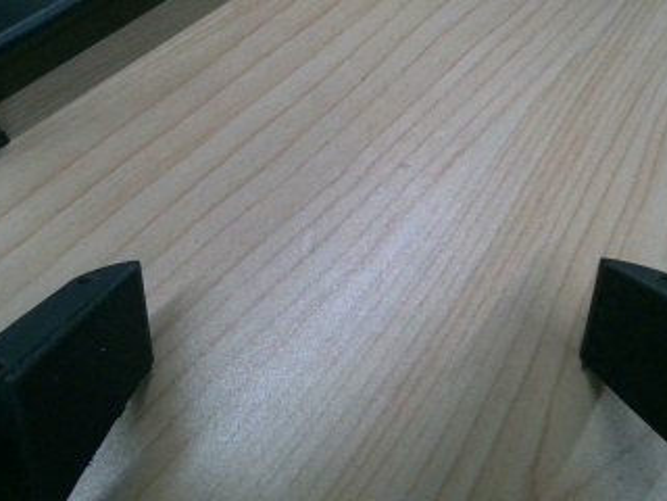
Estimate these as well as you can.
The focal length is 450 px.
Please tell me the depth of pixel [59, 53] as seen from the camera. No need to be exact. 5in
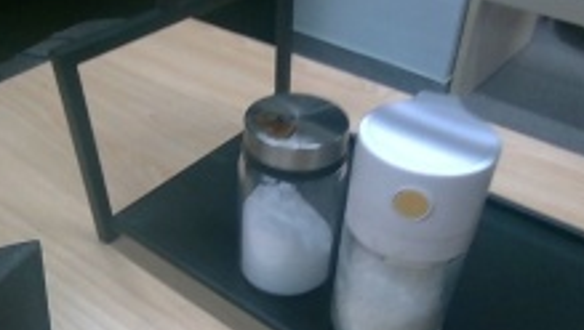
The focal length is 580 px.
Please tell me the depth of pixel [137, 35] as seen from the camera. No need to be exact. 13in
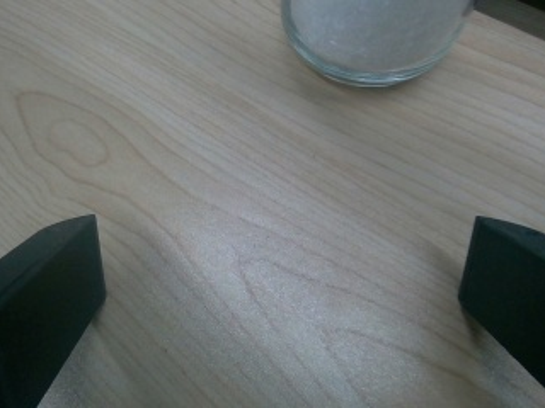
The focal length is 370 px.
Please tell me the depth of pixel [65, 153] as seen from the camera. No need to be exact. 4in
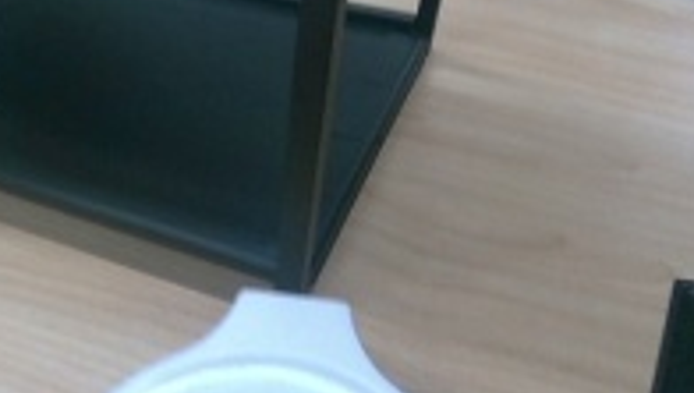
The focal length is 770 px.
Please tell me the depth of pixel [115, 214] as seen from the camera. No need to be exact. 11in
